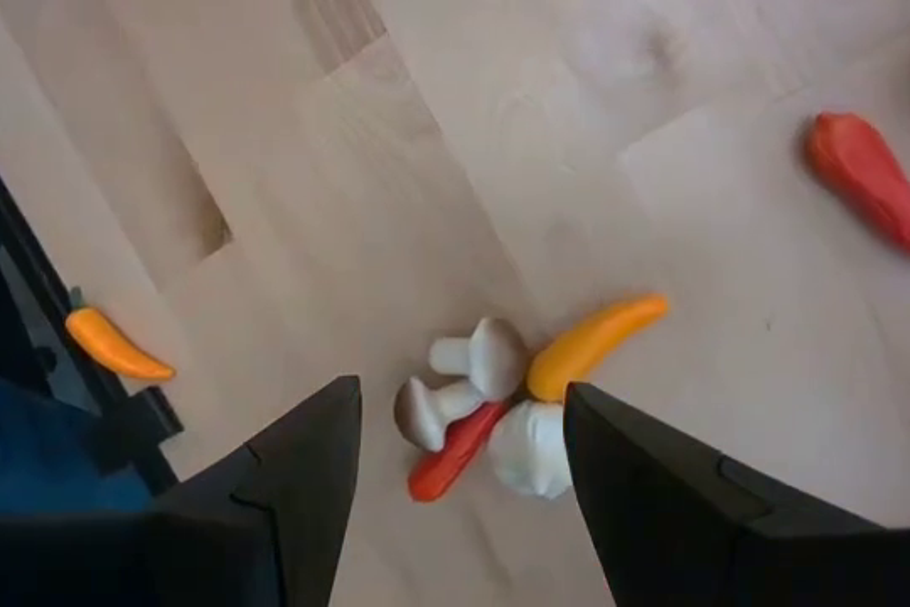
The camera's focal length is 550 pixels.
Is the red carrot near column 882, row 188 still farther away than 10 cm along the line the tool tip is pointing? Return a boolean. False
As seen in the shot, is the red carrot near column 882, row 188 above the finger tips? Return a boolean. True.
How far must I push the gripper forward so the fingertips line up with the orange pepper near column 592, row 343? Approx. 7.4 cm.
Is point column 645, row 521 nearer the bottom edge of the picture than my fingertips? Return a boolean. True.
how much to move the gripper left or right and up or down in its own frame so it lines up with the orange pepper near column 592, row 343 To line the gripper up with the orange pepper near column 592, row 343 in its own frame, it should move 4.8 cm right and 2.1 cm down.
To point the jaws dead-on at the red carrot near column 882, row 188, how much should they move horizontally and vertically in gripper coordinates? The sideways and vertical offset from the gripper's axis to the red carrot near column 882, row 188 is 12.3 cm right and 3.3 cm up.
